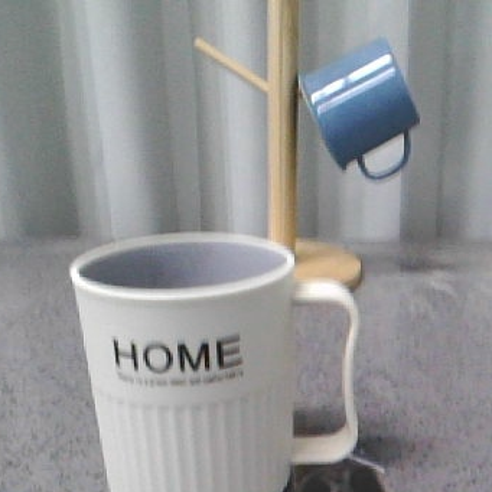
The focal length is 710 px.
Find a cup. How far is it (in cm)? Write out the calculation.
Pixel: (357, 97)
Edge pixels: (322, 137), (409, 95)
Size in pixels = √((409 − 322)² + (137 − 95)²) = 97 px
Real size ≈ 6.7 cm
Depth = focal length × real size ÷ size in pixels = 710 × 6.7 ÷ 97 = 49.0 cm
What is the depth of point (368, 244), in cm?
67.9
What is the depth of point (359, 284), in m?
0.564
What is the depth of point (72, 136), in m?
0.700
